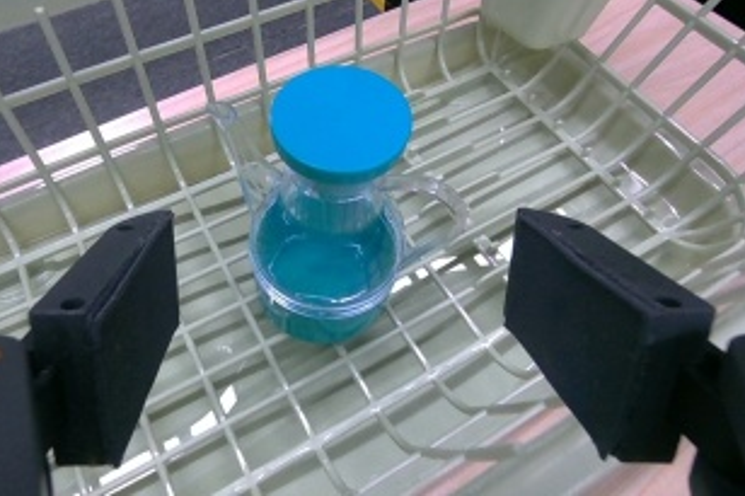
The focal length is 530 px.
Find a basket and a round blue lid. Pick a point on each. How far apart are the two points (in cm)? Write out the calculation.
Basket: pixel (634, 129), depth ≈ 29.3 cm
Round blue lid: pixel (339, 112), depth ≈ 15.8 cm
Offset in the image plane ≈ 17.6 cm
Depth offset = 29.3 − 15.8 = 13.5 cm
Distance = √(offset in the image plane² + depth offset²) = √(17.6² + 13.5²) = 22.2 cm
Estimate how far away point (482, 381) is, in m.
0.247
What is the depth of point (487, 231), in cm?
27.8
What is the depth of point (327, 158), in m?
0.148
